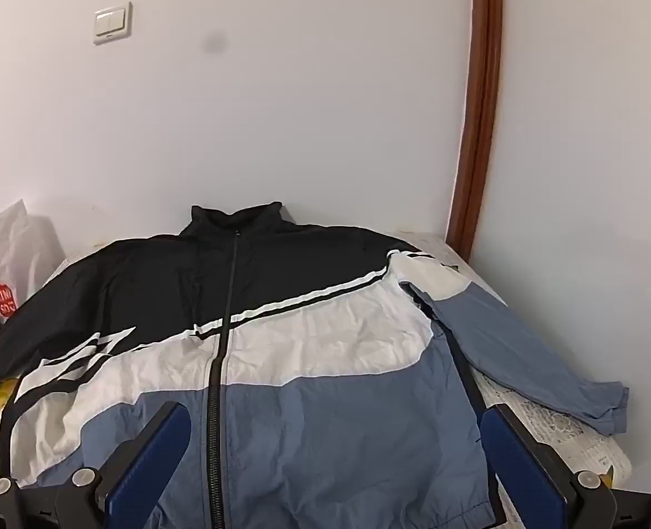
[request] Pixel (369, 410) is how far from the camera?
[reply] 12.7 inches
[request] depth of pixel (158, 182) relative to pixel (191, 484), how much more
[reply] 17.3 inches
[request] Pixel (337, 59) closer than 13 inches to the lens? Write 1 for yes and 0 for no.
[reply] 0
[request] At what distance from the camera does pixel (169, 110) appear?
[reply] 24.0 inches
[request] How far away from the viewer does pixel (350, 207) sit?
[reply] 30.3 inches
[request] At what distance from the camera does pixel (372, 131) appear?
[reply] 27.5 inches
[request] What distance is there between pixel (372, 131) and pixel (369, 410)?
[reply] 22.7 inches
